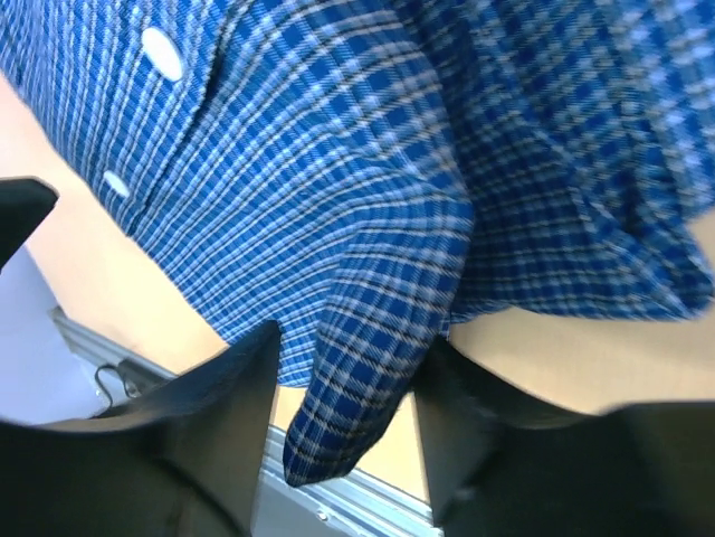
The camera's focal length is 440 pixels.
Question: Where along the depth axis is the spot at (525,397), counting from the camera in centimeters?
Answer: 7.7

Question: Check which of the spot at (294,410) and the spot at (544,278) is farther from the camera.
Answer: spot at (294,410)

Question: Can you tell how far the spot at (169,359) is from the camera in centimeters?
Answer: 38.5

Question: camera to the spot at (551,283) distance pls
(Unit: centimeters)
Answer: 12.0

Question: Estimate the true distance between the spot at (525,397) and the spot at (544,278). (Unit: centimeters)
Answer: 5.3

